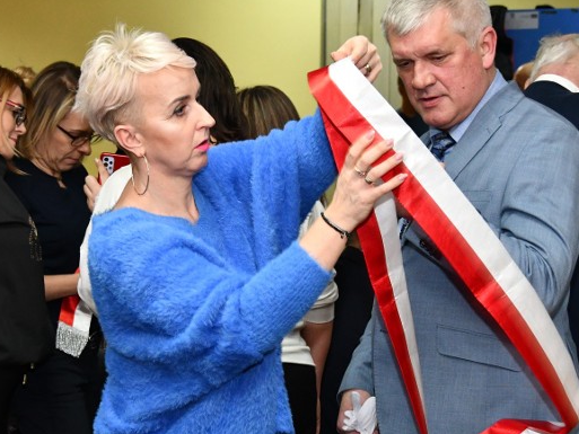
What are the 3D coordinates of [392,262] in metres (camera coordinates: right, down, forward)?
(0.19, 0.08, 2.03)

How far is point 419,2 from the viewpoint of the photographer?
84.4 inches

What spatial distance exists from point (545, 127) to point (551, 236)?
0.24m

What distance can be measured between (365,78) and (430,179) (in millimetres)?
254

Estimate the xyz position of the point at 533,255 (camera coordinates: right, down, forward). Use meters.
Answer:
(0.44, 0.07, 1.95)

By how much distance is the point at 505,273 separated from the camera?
1872 millimetres

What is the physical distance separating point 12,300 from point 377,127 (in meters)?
1.52

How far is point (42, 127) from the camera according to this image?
349 cm

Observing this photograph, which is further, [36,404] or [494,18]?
[494,18]

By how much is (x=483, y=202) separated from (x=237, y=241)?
1.57 feet

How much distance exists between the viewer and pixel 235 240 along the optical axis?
2001mm

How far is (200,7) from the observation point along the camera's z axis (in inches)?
246

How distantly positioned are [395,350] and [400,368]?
0.05 metres

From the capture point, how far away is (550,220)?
77.7 inches

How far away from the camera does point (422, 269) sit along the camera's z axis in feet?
7.08

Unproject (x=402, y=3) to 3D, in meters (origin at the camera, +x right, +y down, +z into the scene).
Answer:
(0.22, -0.42, 2.16)

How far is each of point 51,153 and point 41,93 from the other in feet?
0.69

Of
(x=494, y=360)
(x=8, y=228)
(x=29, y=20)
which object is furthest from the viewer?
(x=29, y=20)

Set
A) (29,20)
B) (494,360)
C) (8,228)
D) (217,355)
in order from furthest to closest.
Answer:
(29,20), (8,228), (494,360), (217,355)

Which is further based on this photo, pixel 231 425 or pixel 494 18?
pixel 494 18

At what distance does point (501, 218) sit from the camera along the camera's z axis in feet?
6.74

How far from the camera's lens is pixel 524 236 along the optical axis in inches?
77.6

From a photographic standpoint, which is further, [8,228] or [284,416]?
[8,228]
